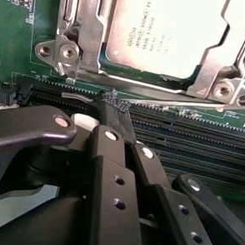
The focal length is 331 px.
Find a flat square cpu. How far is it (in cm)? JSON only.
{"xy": [175, 13], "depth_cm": 12.6}
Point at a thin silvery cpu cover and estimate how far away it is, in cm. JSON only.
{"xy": [77, 9], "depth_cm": 13.5}
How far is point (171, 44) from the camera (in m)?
0.133
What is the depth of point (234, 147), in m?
0.164
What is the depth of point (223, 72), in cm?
14.1
